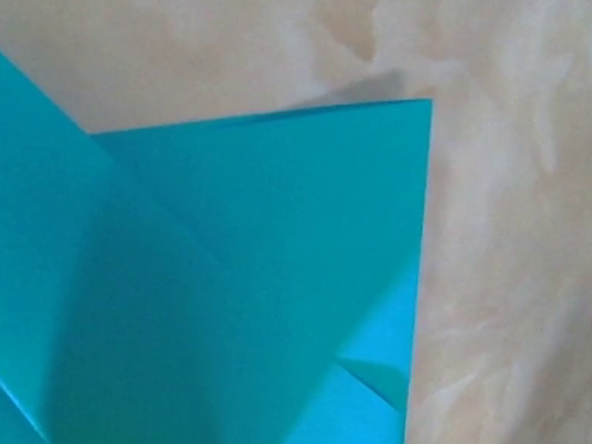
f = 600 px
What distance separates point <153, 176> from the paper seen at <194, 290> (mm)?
16 mm
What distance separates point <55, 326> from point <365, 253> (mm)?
51 mm
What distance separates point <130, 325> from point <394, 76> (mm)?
59 mm
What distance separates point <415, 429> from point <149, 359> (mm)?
74 mm
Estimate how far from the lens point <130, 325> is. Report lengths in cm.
7.3 cm
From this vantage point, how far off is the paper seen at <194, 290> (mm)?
79 mm
